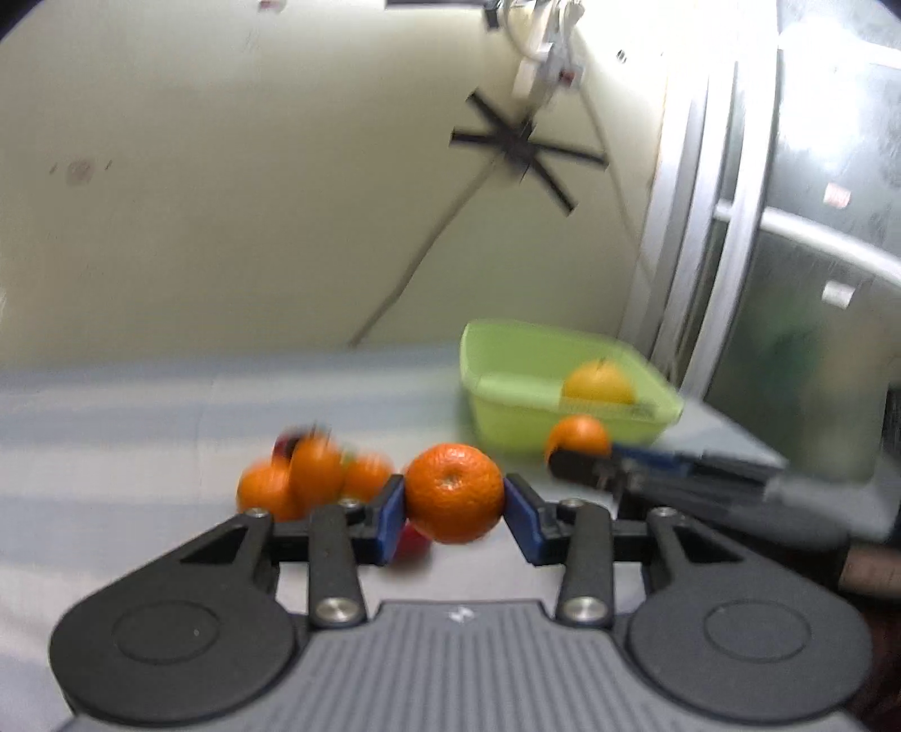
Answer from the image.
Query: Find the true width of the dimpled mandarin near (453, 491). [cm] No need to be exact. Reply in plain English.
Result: From the image, the width of the dimpled mandarin near (453, 491) is estimated at 3 centimetres.
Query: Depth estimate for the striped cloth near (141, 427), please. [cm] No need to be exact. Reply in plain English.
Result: The striped cloth near (141, 427) has a depth from the camera of 26 centimetres.
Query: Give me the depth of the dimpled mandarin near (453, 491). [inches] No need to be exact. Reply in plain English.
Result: The camera is separated from the dimpled mandarin near (453, 491) by 5 inches.
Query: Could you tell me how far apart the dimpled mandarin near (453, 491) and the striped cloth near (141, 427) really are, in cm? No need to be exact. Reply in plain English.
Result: The 3D distance between the dimpled mandarin near (453, 491) and the striped cloth near (141, 427) comes to 29 centimetres.
